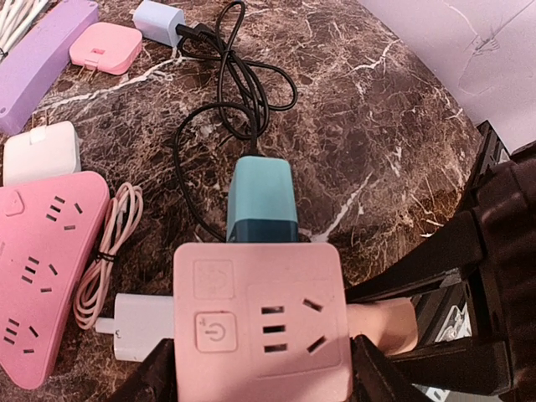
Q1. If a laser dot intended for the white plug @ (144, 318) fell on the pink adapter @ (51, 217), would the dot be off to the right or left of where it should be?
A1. left

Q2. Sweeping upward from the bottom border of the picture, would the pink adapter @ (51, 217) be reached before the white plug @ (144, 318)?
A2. no

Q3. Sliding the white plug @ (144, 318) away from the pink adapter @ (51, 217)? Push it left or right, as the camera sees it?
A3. right

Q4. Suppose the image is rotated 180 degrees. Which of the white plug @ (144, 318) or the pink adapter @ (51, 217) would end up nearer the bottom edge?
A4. the pink adapter

